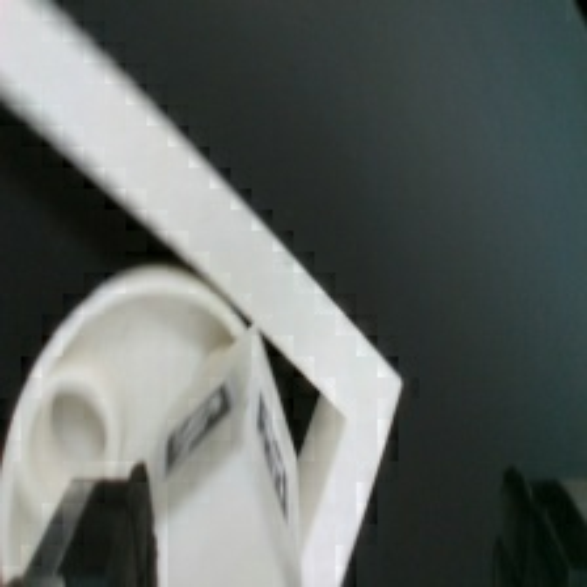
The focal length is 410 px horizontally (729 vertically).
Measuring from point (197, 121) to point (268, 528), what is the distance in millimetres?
106

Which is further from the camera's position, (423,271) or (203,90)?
(423,271)

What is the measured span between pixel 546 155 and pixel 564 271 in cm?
4.0

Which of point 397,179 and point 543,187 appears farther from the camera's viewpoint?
point 543,187

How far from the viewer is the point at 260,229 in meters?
0.15

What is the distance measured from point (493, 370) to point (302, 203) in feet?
0.40

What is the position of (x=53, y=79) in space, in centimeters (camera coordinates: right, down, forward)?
(-7.7, -3.7, 13.2)

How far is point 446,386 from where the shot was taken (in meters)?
0.22

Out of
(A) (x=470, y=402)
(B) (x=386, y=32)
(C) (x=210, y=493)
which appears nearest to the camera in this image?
(C) (x=210, y=493)

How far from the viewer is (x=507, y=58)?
0.22 meters

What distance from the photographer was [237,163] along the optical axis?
180 millimetres

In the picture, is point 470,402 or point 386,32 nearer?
point 386,32

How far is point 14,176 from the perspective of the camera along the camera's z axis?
0.15 meters

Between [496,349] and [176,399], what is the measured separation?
17.0 cm

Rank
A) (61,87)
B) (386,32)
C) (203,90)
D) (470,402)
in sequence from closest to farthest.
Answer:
(61,87) → (203,90) → (386,32) → (470,402)

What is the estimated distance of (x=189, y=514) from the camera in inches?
4.13

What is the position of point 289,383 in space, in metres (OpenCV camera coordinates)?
(-0.004, 0.025, 0.191)

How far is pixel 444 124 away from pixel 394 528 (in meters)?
0.12

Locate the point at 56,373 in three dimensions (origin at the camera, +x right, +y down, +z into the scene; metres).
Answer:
(-0.084, 0.017, 0.145)

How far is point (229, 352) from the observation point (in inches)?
5.93

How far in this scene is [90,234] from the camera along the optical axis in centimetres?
16.2

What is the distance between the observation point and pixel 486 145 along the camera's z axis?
221 mm

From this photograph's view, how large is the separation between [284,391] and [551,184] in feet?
0.55
